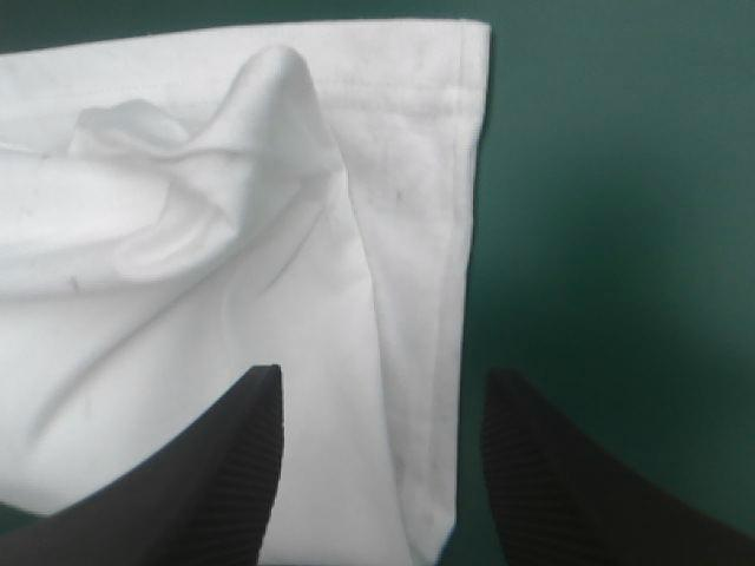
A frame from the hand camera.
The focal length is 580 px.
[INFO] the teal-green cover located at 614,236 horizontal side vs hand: right
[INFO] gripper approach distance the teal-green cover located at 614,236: 3.6 centimetres
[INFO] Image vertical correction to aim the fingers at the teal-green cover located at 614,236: up
